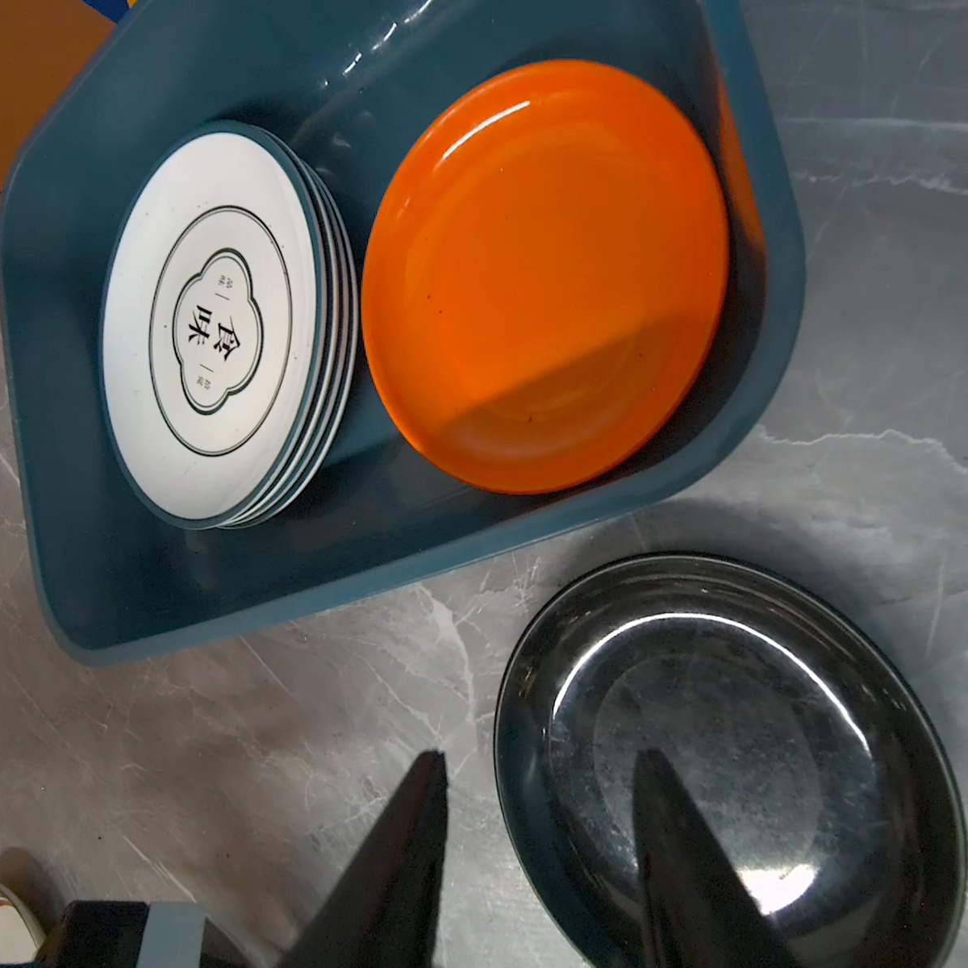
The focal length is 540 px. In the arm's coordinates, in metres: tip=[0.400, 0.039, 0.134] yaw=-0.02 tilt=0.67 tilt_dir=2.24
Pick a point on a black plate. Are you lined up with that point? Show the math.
Black plate: at (730, 755)
Where the gripper would land if lowered straight down: (672, 629)
Error right in the picture ~ 0.018 m
Error up in the picture ~ -0.041 m
Picture right, in the arm's axes = (cos(yaw), sin(yaw)) = (cos(-0.02), sin(-0.02)) = (1.000, -0.020)
Picture up, in the arm's axes = (-sin(yaw), cos(yaw)) = (0.020, 1.000)
Move = error right * picture right + error up * picture up = 0.018 * (1.000, -0.020) + (-0.041) * (0.020, 1.000) = (0.017, -0.041) m
Goal = tip + move = (0.400, 0.039) + (0.017, -0.041) = (0.417, -0.002) m
Length of the move = sqrt(0.017**2 + (-0.041)**2) = 0.044 m
Lined up (within 0.02 m)? 0.044 >= 0.02, so no
